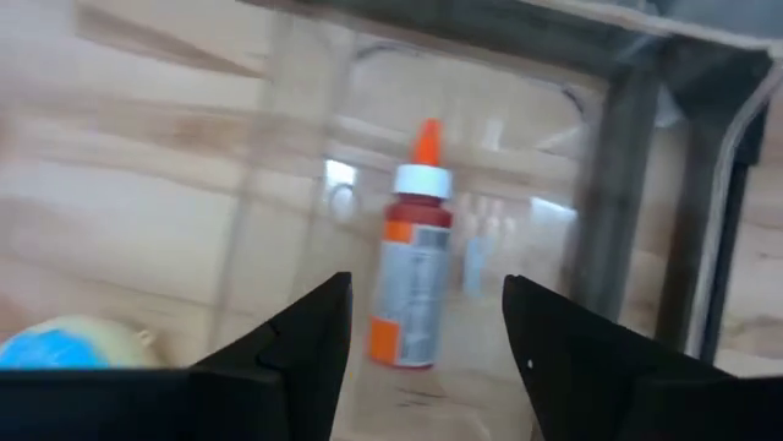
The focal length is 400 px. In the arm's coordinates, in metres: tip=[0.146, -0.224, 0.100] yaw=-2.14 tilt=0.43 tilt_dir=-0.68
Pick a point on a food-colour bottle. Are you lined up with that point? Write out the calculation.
Food-colour bottle: at (417, 226)
Where the gripper would land: (408, 276)
Offset right in the image ≈ 0.004 m
Offset up in the image ≈ 0.023 m
Image right, in the arm's axes = (cos(yaw), sin(yaw)) = (cos(-2.14), sin(-2.14)) = (-0.539, -0.842)
Image up, in the arm's axes = (-sin(yaw), cos(yaw)) = (0.842, -0.539)
Move = offset right × image right + offset up × image up = 0.004 × (-0.539, -0.842) + 0.023 × (0.842, -0.539) = (0.017, -0.016) m
Goal = tip + move = (0.146, -0.224) + (0.017, -0.016) = (0.163, -0.240) m
Length of the move = √(0.017² + (-0.016)²) = 0.023 m
Lined up (within 0.02 m)? 0.023 ≥ 0.02, so no
